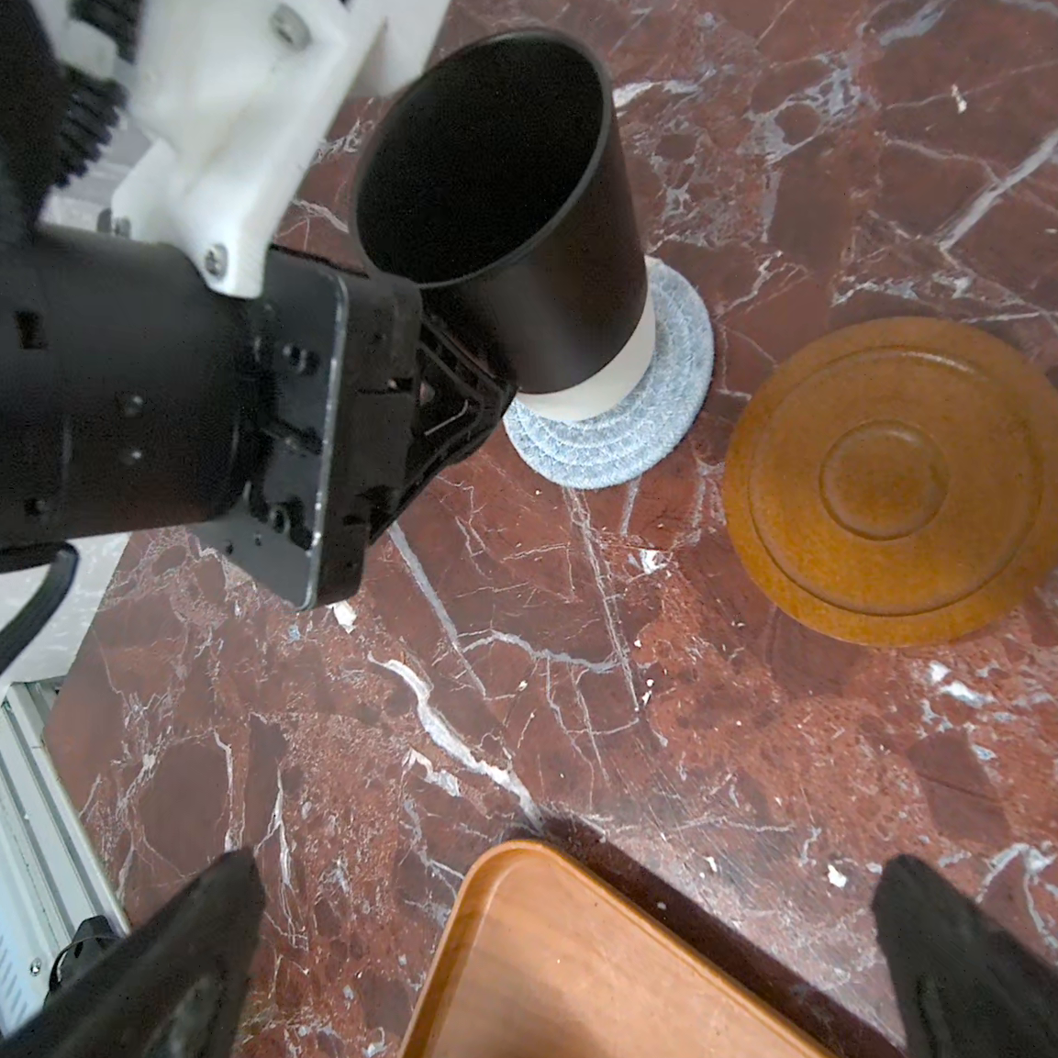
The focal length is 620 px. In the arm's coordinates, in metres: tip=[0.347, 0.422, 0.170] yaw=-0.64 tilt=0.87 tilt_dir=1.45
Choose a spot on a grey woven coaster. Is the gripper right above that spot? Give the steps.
Grey woven coaster: at (653, 420)
Spot straight below the gripper: (769, 774)
Gap right in the image ~ -0.034 m
Gap up in the image ~ 0.133 m
Image right, in the arm's axes = (cos(yaw), sin(yaw)) = (cos(-0.64), sin(-0.64)) = (0.802, -0.597)
Image up, in the arm's axes = (-sin(yaw), cos(yaw)) = (0.597, 0.802)
Move = gap right * image right + gap up * image up = -0.034 * (0.802, -0.597) + 0.133 * (0.597, 0.802) = (0.052, 0.127) m
New position = tip + move = (0.347, 0.422) + (0.052, 0.127) = (0.399, 0.549) m
Length of the move = sqrt(0.052**2 + 0.127**2) = 0.137 m
Lined up (within 0.02 m)? 0.137 >= 0.02, so no
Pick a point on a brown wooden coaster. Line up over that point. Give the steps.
Brown wooden coaster: at (901, 478)
Spot straight below the gripper: (769, 774)
Gap right in the image ~ 0.055 m
Gap up in the image ~ 0.094 m
Image right, in the arm's axes = (cos(yaw), sin(yaw)) = (cos(-0.64), sin(-0.64)) = (0.802, -0.597)
Image up, in the arm's axes = (-sin(yaw), cos(yaw)) = (0.597, 0.802)
Move = gap right * image right + gap up * image up = 0.055 * (0.802, -0.597) + 0.094 * (0.597, 0.802) = (0.100, 0.043) m
New position = tip + move = (0.347, 0.422) + (0.100, 0.043) = (0.447, 0.465) m
Length of the move = sqrt(0.100**2 + 0.043**2) = 0.109 m
Lined up to begin with (within 0.02 m)? 0.109 >= 0.02, so no
